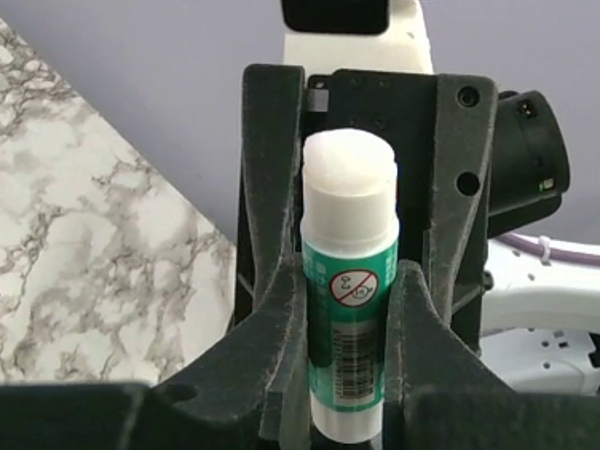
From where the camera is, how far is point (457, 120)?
0.674 feet

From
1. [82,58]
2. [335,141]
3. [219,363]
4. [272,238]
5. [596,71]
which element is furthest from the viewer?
[82,58]

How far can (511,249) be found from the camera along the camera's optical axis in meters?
0.393

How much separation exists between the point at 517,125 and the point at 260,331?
22.5 centimetres

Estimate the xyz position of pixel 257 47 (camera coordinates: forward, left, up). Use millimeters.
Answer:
(674, 44, 191)

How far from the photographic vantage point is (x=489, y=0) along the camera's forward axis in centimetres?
61.2

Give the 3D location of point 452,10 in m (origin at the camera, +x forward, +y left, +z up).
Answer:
(0.622, -0.157, 0.222)

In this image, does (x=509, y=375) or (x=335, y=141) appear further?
(x=509, y=375)

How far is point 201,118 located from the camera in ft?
2.387

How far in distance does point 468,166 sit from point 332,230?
3.89 inches

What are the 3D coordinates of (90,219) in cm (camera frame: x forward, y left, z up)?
(61.1, 19.2, 0.6)

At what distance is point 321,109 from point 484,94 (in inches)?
2.26

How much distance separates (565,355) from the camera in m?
0.473

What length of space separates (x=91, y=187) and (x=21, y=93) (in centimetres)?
11.0

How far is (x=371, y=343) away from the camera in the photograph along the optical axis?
0.133m

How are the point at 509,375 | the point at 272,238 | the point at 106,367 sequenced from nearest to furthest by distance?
the point at 272,238 < the point at 509,375 < the point at 106,367

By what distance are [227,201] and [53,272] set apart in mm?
271

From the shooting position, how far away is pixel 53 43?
0.697 metres

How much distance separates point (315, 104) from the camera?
0.222 m

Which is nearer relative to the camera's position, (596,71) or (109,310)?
(109,310)

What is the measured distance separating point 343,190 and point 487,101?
0.116 m

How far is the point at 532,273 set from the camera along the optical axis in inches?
15.17

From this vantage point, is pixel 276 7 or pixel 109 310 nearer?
pixel 109 310
